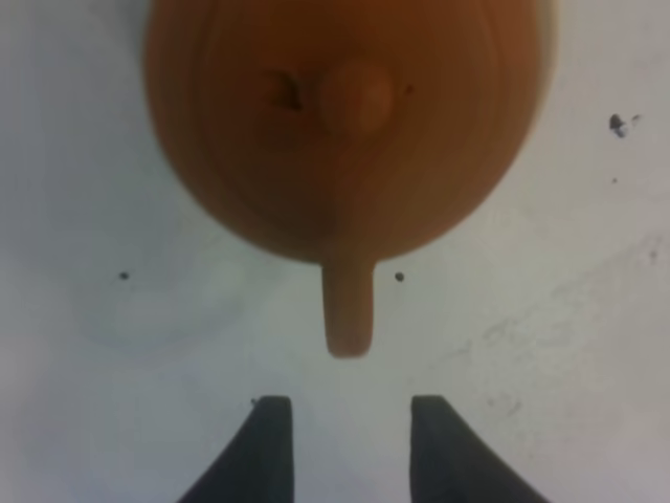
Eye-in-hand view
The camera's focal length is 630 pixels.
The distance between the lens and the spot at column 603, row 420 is 23.7 cm.
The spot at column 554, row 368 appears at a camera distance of 22.8 cm.
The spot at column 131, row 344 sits 23.2 cm from the camera.
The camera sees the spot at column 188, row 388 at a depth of 23.9 cm.
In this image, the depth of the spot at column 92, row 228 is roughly 21.5 cm.
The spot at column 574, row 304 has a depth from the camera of 21.7 cm.
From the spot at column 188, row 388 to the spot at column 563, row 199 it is 14.8 cm.
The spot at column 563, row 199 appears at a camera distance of 20.3 cm.
